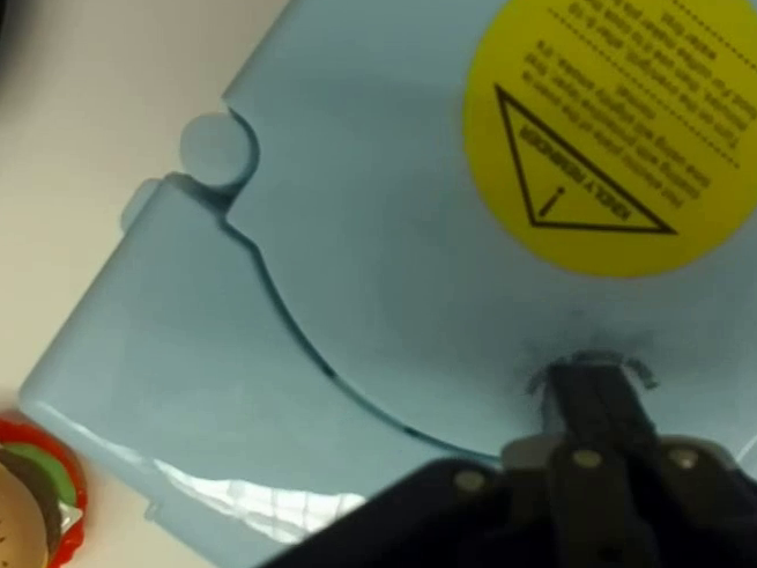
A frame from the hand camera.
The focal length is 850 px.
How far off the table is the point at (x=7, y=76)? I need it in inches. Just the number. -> 0.0
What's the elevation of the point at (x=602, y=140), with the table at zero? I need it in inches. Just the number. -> 8.2
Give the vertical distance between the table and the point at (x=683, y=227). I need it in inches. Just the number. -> 8.2
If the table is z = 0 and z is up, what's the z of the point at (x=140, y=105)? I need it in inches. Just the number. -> 0.0
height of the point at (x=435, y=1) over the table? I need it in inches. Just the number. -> 8.2
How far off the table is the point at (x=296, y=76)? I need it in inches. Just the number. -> 8.2
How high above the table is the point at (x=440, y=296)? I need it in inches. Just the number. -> 8.3
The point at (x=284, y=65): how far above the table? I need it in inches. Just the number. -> 8.2
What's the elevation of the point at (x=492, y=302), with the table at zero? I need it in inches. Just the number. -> 8.3
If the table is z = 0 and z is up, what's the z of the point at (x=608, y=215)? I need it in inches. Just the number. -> 8.2
